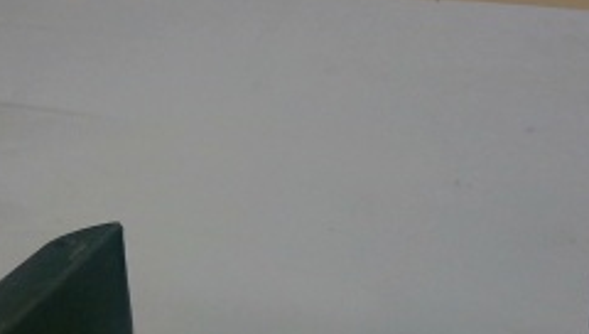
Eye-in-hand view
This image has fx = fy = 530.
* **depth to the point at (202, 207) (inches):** 10
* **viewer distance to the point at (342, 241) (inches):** 9
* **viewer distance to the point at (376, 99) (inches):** 12
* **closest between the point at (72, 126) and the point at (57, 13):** point at (72, 126)
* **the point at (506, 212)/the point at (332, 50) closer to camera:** point at (506, 212)
